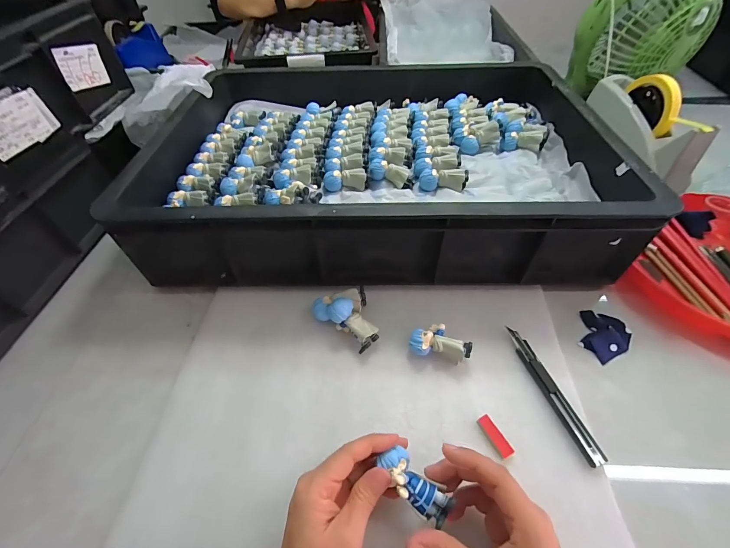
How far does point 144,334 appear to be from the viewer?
39.3cm

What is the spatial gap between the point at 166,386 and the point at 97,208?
0.194 metres

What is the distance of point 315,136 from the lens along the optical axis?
51.2 centimetres

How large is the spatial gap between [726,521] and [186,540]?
1.438 feet

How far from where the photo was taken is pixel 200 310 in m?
0.401

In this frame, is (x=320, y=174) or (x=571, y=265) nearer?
(x=571, y=265)

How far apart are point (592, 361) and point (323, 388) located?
0.942ft

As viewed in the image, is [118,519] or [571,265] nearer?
[118,519]

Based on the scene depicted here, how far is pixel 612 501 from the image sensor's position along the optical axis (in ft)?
0.887

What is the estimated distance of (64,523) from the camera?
266mm

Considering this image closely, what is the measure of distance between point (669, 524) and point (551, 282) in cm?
24.8

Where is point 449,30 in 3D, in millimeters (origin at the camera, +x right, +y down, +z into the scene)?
(225, -644, 874)

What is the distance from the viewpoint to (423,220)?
336 millimetres

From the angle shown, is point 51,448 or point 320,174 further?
point 320,174

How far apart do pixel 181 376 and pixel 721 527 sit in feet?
1.632

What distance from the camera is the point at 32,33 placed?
0.358 m

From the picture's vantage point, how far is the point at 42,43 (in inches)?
14.56

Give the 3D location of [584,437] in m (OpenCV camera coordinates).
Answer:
(0.194, 0.145, 0.293)

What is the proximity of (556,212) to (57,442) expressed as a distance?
520mm

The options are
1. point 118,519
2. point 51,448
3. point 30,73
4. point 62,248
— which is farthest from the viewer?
point 62,248

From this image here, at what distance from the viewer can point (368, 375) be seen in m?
0.346

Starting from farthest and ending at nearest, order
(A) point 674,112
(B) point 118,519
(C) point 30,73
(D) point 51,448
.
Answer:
1. (A) point 674,112
2. (C) point 30,73
3. (D) point 51,448
4. (B) point 118,519

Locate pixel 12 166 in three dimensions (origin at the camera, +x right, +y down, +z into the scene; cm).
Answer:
(-38.2, -11.7, 35.8)
